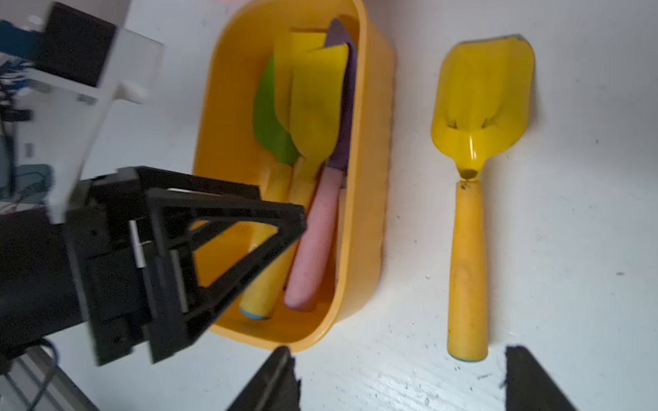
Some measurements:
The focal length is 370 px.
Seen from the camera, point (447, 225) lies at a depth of 260 millimetres.
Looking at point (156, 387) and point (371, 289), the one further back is point (156, 387).
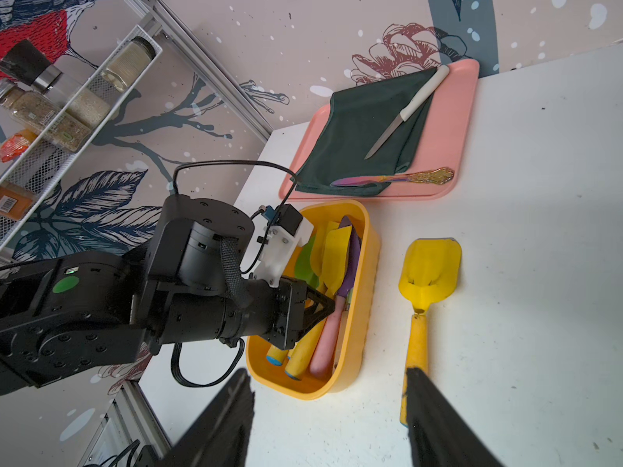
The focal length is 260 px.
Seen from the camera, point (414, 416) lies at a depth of 83 millimetres.
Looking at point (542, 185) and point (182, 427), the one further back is point (182, 427).
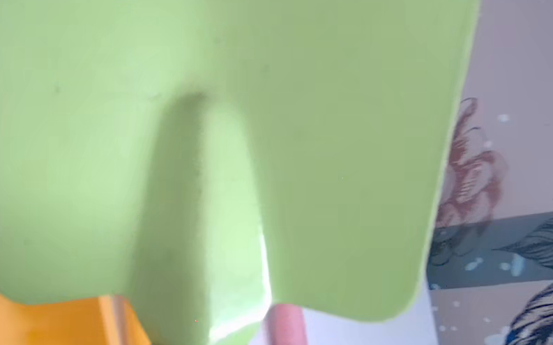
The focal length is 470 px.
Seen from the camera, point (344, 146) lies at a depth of 66 millimetres.
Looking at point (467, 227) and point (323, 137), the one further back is point (467, 227).
